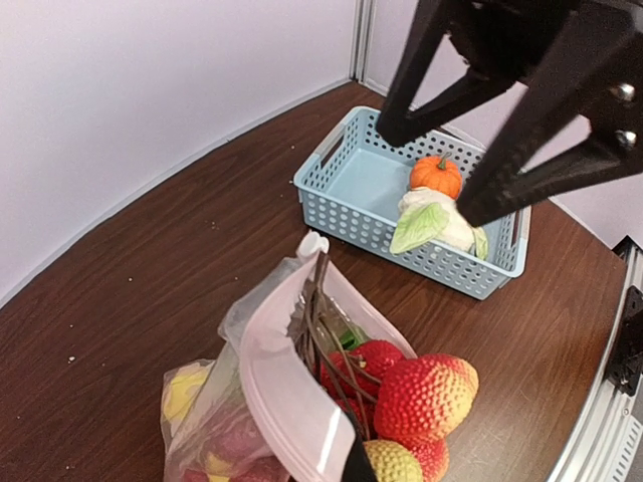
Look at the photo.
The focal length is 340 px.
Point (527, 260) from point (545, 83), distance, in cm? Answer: 46.2 cm
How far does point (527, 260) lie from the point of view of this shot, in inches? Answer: 17.9 in
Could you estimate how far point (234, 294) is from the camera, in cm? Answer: 40.6 cm
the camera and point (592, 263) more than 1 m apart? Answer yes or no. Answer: no
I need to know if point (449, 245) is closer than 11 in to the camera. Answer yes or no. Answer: no
